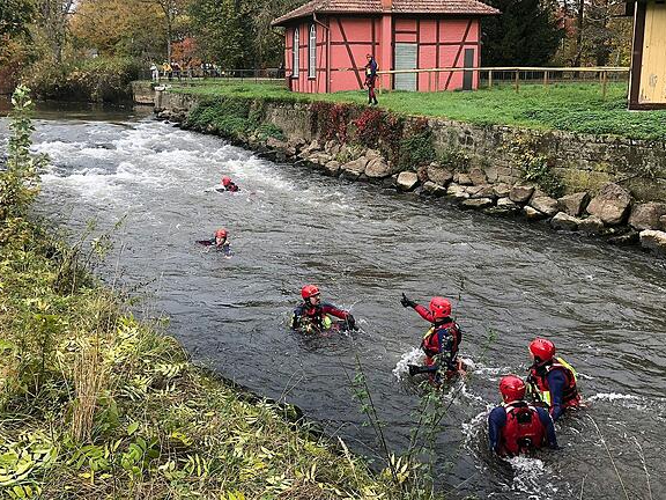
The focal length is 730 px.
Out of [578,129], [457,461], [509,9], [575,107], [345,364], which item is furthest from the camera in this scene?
[509,9]

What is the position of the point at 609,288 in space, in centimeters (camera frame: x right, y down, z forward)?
(428, 60, 1140)

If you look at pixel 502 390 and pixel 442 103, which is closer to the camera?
pixel 502 390

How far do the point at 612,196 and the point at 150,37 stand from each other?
4224 centimetres

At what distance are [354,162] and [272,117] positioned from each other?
7316 millimetres

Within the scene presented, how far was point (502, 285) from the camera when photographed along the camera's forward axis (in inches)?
450

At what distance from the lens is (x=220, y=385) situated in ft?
21.9

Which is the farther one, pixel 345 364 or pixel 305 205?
pixel 305 205

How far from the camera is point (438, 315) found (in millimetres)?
8182

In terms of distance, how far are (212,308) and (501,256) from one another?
5.51 m

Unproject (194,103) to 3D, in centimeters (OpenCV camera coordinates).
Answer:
(-642, -679, 3387)

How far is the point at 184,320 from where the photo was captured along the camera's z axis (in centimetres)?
970

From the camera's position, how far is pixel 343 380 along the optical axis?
26.7ft

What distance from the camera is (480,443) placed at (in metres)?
6.92

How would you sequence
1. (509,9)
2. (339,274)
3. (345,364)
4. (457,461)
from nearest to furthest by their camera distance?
(457,461)
(345,364)
(339,274)
(509,9)

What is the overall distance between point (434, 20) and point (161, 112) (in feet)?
53.0

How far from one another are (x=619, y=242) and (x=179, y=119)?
25.1 metres

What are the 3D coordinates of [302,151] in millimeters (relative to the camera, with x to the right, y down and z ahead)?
(-1006, -3237, 23953)

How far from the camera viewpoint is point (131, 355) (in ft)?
19.5

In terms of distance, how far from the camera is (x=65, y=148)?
81.7 feet

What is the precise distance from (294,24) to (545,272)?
72.9 feet

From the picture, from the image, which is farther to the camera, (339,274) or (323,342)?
(339,274)

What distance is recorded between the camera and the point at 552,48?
34280 millimetres
